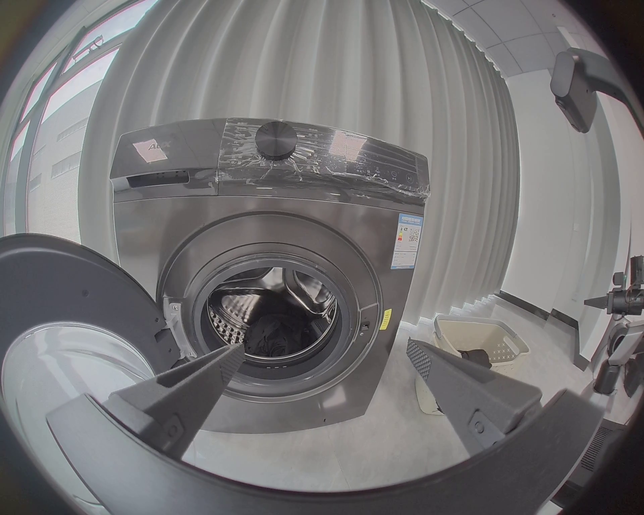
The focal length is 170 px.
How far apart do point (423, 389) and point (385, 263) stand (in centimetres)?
63.1

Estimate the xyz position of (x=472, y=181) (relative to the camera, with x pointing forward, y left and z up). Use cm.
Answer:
(90.2, -102.5, 51.4)

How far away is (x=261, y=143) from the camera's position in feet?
0.666

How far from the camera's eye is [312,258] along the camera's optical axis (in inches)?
11.56

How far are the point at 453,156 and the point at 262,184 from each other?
1.160 metres

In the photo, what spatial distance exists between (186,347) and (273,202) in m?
0.330

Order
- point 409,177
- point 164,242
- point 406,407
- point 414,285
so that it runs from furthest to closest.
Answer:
point 414,285, point 406,407, point 409,177, point 164,242

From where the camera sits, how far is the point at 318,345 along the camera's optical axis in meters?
0.423

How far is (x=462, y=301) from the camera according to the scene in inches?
49.10

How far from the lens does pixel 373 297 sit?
343mm

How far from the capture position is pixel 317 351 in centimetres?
41.0

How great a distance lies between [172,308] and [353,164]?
1.310 feet

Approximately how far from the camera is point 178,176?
0.194 metres

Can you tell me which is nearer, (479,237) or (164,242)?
(164,242)

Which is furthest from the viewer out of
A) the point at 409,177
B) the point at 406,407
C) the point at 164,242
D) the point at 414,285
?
the point at 414,285

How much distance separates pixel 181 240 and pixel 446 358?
0.327 meters

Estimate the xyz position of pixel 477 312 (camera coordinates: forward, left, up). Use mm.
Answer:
(1241, -1450, -516)

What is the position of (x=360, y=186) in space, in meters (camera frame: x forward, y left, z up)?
(0.263, -0.061, 0.113)

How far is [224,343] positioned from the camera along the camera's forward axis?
364 mm

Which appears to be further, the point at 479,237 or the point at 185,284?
the point at 479,237

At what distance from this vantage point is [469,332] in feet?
1.920

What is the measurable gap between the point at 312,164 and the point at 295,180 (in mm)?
34

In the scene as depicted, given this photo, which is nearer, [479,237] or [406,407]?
[406,407]
